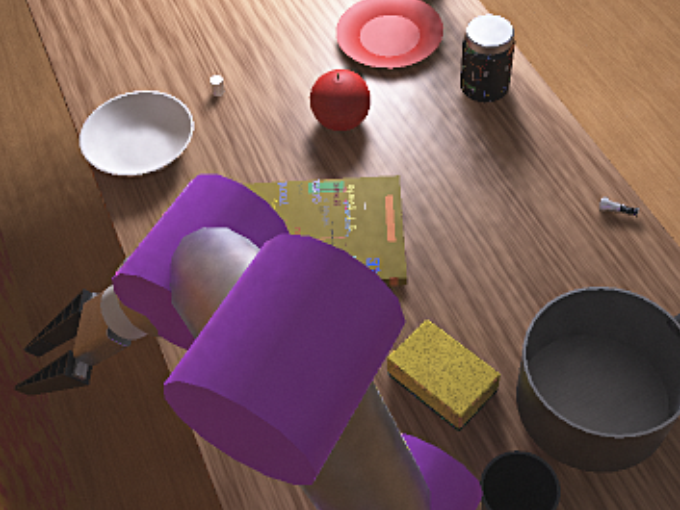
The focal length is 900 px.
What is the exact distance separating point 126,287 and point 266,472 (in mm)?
242

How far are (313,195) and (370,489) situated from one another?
0.58 m

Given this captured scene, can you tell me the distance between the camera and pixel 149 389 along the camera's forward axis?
1795mm

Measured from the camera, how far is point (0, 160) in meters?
2.17

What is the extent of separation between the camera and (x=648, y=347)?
96.2 centimetres

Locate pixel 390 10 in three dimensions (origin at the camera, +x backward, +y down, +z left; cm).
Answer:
(-132.8, -35.7, -7.4)

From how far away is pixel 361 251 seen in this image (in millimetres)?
1071

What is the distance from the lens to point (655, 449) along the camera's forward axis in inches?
35.91

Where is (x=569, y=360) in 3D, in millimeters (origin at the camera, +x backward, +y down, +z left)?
(-983, 117, -253)

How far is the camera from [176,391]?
51.6 centimetres

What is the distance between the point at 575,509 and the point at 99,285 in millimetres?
1311

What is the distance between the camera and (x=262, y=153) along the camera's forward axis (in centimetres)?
119.3

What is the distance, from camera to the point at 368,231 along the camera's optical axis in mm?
1087

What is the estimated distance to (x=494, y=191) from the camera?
113.2cm

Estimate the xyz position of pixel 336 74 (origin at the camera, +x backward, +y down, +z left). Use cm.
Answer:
(-116.5, -23.2, 0.4)

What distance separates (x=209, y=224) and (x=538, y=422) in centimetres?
40.0
